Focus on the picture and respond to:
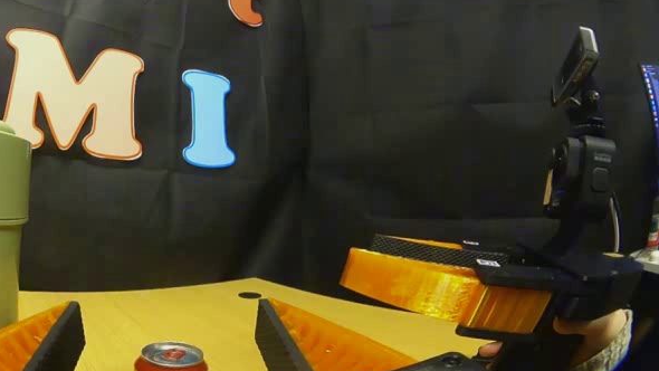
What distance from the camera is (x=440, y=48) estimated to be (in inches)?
40.22

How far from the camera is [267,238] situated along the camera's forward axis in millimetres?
1075

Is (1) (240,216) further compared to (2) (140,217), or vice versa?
(1) (240,216)

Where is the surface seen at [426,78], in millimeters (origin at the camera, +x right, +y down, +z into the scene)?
(316, -338, 1026)

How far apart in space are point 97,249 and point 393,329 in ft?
2.08

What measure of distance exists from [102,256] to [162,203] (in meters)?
0.20

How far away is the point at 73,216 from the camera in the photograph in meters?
0.58

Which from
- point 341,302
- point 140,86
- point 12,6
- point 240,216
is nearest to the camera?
point 12,6

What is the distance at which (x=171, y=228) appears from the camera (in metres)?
0.79

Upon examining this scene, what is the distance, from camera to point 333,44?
45.10 inches

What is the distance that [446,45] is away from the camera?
3.335 ft

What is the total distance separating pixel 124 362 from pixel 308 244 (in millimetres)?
733

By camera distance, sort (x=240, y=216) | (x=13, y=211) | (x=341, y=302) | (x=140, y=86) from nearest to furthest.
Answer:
1. (x=13, y=211)
2. (x=140, y=86)
3. (x=341, y=302)
4. (x=240, y=216)

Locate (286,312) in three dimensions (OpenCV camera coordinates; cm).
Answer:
(-1.3, 5.9, 14.1)

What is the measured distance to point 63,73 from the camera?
0.54m

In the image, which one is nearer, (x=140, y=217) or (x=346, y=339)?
(x=346, y=339)

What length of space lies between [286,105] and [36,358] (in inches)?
45.17

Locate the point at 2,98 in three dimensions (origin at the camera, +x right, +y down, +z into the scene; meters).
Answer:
(-0.588, -0.177, 0.434)

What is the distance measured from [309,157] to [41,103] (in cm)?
79.2

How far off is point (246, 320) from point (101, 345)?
0.29 metres

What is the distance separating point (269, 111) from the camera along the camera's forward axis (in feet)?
3.57

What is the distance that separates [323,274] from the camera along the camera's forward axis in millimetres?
1046
